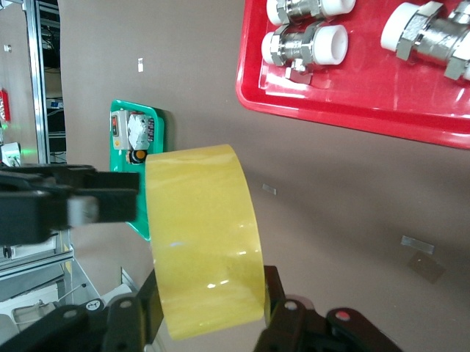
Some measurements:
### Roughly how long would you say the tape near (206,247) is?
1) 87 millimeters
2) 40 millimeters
1

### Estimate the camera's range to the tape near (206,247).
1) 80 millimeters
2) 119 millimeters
2

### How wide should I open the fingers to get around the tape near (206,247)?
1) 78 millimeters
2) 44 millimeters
2

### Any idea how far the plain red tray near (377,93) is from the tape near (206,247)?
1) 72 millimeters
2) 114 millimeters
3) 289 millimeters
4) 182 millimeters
3

